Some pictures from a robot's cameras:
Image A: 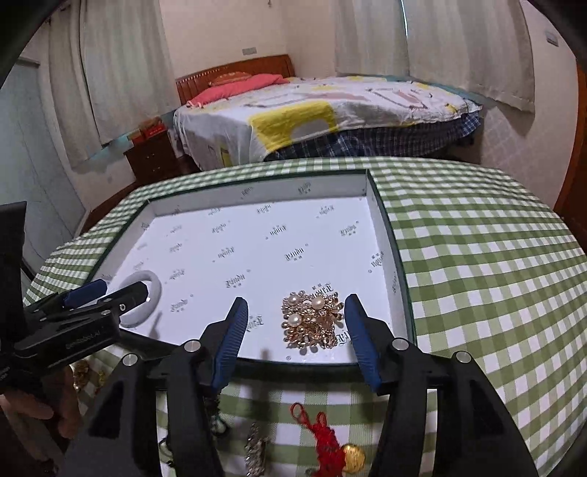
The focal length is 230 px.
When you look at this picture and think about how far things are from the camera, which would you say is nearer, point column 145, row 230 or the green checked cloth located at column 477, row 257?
the green checked cloth located at column 477, row 257
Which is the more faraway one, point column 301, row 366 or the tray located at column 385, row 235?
the tray located at column 385, row 235
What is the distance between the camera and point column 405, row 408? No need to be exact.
46 millimetres
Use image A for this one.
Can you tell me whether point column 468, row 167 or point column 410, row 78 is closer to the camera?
point column 468, row 167
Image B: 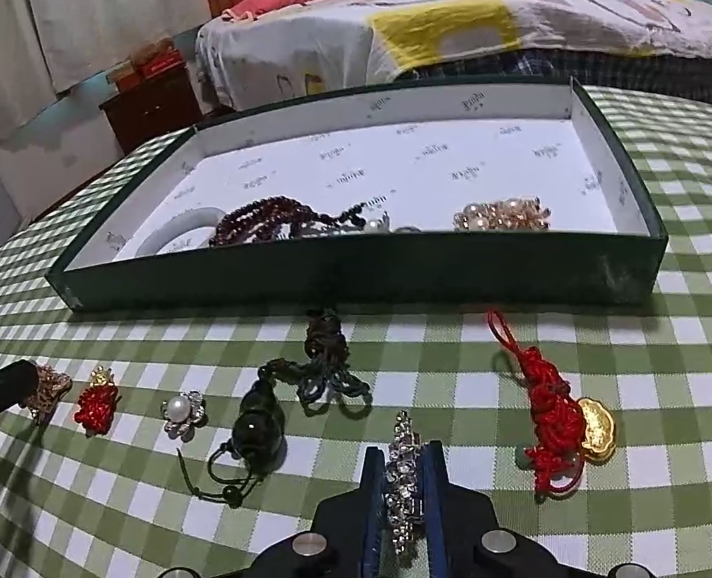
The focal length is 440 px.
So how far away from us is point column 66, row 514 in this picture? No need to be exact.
137 millimetres
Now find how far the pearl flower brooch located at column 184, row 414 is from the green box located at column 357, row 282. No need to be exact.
86 millimetres
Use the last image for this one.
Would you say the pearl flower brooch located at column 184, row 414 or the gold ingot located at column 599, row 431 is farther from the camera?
the pearl flower brooch
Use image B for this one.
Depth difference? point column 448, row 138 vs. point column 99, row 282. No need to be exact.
73 millimetres
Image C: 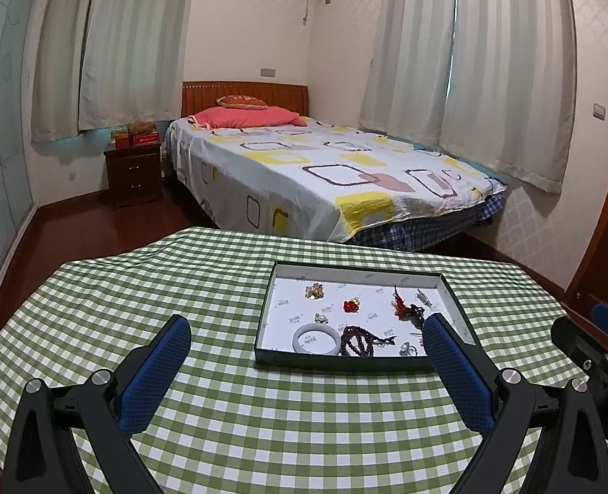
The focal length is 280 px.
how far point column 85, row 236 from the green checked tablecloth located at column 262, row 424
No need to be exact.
1866 millimetres
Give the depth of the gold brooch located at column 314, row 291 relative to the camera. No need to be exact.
483 millimetres
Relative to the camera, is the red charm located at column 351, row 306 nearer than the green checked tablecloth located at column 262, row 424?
no
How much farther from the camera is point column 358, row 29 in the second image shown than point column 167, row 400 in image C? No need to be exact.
205 millimetres
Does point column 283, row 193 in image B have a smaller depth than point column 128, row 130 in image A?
yes
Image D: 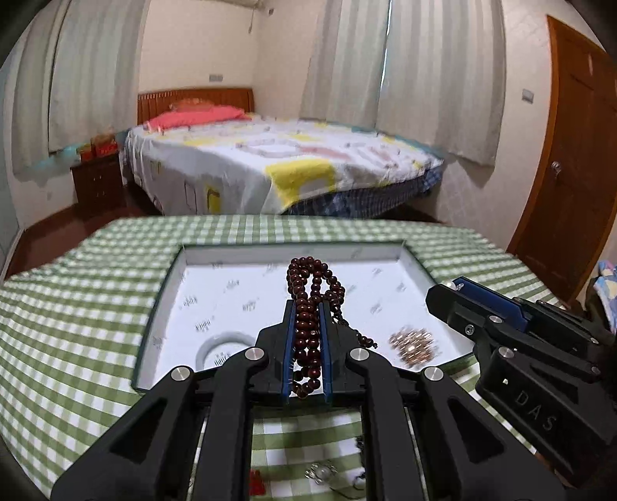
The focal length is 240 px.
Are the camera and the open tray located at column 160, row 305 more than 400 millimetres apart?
no
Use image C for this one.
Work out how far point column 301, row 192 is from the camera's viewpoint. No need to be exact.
781 millimetres
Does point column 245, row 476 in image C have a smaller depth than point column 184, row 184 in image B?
yes
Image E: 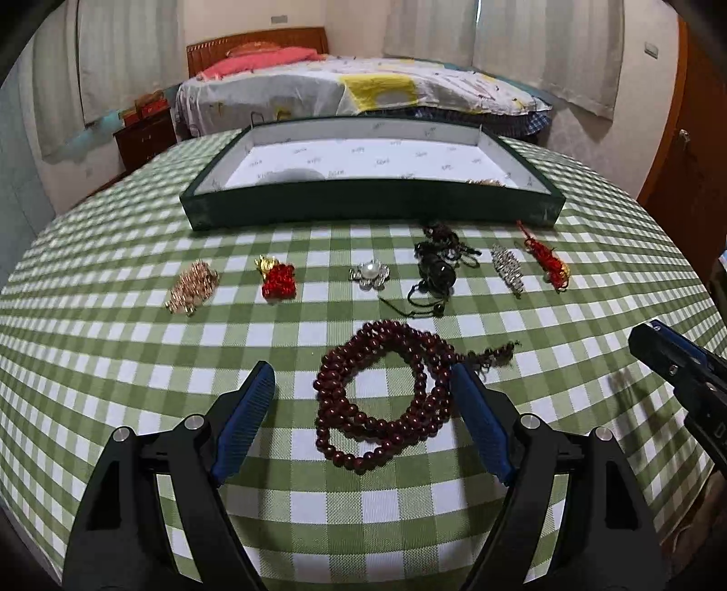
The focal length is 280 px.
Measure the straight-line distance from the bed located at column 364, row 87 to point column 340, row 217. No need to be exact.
457 millimetres
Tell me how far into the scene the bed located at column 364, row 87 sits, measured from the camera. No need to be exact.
469 millimetres
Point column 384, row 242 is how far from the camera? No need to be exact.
192 millimetres
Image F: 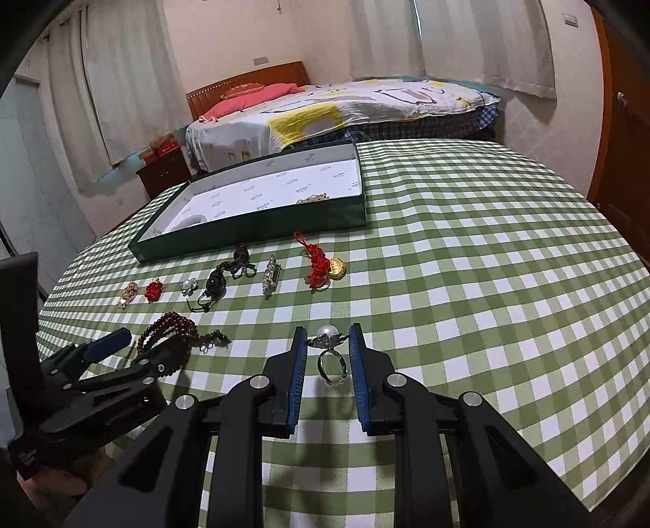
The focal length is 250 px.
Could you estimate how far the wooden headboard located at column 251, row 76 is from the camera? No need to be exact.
1928 millimetres
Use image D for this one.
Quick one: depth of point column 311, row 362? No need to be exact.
103 millimetres
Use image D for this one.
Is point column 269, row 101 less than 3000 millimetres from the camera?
yes
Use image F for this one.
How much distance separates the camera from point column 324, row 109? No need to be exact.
584 millimetres
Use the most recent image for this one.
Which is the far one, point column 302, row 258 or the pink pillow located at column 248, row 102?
the pink pillow located at column 248, row 102
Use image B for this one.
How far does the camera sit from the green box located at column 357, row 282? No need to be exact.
174 millimetres
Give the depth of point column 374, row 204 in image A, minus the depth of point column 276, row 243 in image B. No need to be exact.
47 millimetres
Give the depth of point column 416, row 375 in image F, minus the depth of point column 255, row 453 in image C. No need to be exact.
-108 millimetres
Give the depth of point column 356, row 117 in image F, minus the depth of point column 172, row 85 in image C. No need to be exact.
-1228 millimetres
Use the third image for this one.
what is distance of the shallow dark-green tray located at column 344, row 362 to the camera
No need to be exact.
337 millimetres
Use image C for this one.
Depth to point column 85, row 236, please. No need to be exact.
1465 millimetres
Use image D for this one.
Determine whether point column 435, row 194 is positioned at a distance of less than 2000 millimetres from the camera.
yes
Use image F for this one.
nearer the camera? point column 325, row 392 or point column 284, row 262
point column 325, row 392
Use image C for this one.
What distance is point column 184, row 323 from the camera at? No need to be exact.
105 millimetres
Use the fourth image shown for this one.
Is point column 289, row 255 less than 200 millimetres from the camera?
no
